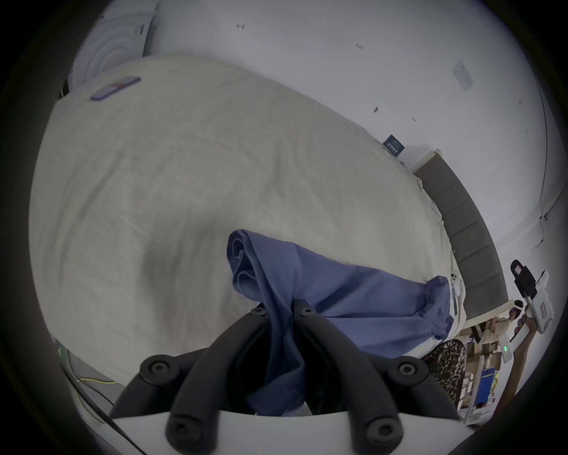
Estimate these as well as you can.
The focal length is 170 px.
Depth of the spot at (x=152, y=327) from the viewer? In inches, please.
~4.1 in.
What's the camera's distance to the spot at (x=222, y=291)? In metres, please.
~0.154 m.
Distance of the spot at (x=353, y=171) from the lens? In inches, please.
~16.6 in.
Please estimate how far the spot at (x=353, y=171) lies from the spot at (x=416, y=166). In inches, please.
~45.0 in.
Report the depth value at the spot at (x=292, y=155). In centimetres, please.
~31.5 cm.
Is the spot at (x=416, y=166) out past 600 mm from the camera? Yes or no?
Yes.
